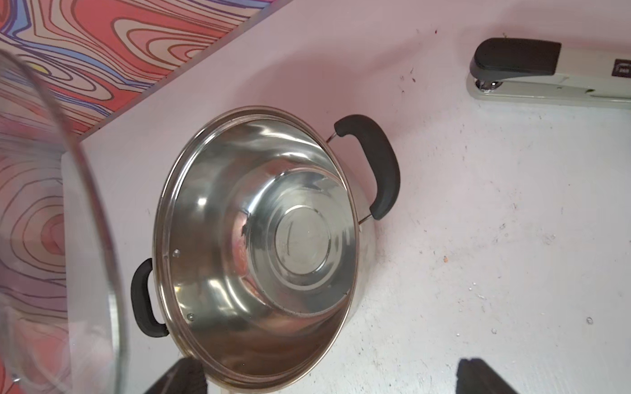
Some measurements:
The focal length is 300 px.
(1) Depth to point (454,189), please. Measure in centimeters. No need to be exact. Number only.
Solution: 32
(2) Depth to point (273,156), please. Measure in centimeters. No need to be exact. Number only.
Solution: 39
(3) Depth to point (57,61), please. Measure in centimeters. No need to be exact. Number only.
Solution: 56
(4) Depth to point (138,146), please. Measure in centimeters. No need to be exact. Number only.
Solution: 62
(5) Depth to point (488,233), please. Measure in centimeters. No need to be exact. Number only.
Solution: 30
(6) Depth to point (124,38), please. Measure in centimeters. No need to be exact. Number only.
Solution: 54
